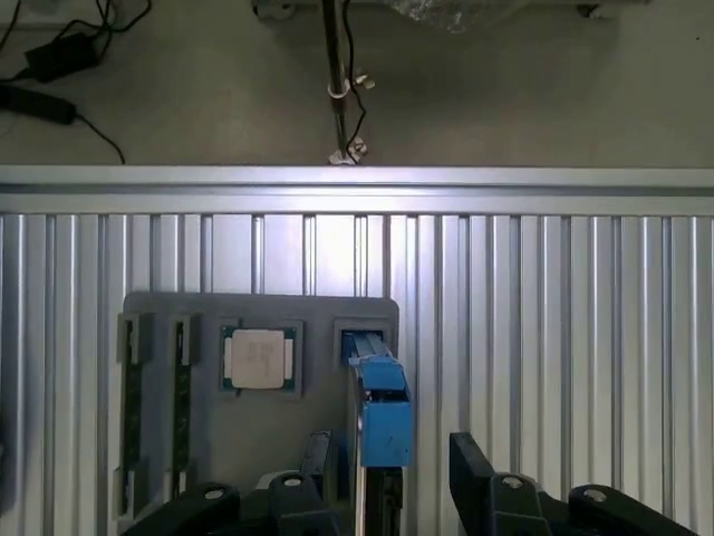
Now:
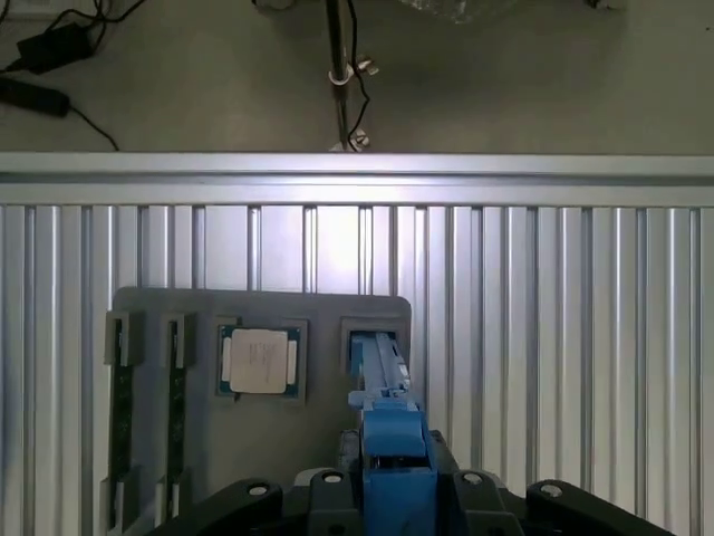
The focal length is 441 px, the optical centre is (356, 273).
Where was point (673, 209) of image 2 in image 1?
[647, 218]
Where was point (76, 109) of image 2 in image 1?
[82, 118]
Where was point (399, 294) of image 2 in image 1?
[392, 296]
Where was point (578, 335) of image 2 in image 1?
[559, 336]
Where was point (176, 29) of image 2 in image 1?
[180, 39]
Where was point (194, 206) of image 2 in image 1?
[202, 214]
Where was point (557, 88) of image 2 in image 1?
[552, 97]
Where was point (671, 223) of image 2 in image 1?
[644, 232]
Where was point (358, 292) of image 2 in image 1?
[354, 294]
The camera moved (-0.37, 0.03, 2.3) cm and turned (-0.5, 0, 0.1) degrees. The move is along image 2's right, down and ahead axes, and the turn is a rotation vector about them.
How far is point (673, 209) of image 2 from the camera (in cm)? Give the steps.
In image 1: (647, 218)
Lens distortion: small
Without the rotation = (647, 218) rotated by (0.5, 0, -0.1) degrees = (647, 214)
Parallax in x = 647 − 673 = -26 px
Pixels from centre = 647 − 356 = 291 px
Depth = (focal length × move right − pixels from centre × move ahead) ÷ parallax = (441 × (-0.37) − 291 × 2.3) ÷ (-26) = (-163.17 − 669.3) ÷ (-26) = -832.47 ÷ (-26) = 32.0 cm
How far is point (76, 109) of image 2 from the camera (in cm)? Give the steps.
In image 1: (82, 118)
Lens distortion: small
Without the rotation = (82, 118) rotated by (0.5, 0, -0.1) degrees = (81, 114)
Parallax in x = 81 − 76 = 5 px, too small to triangulate
Estimated depth ≈ 113.7 cm
